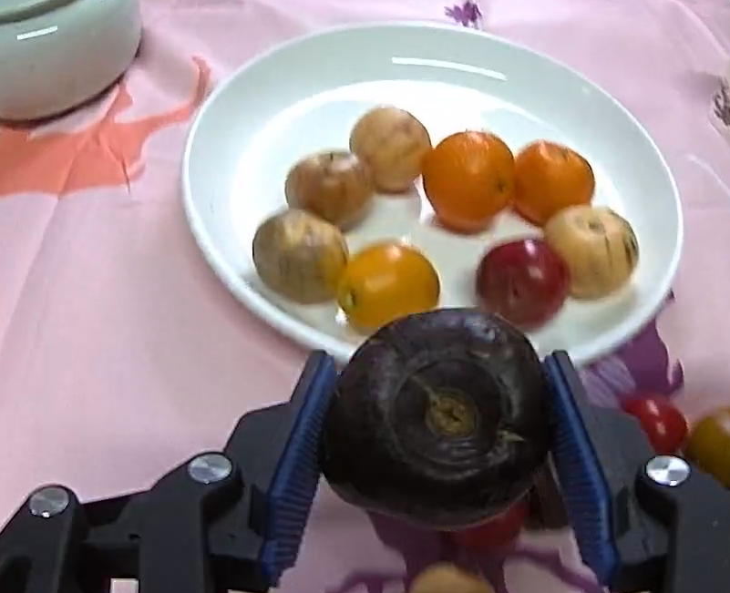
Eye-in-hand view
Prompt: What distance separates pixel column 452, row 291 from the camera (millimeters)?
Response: 252

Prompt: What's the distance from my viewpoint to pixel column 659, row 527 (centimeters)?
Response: 6.9

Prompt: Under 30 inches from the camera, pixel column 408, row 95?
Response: Yes.

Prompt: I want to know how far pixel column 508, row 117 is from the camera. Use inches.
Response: 12.8

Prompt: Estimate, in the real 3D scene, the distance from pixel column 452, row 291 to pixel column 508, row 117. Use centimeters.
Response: 13.9

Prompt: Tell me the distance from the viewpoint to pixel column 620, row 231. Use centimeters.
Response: 23.0

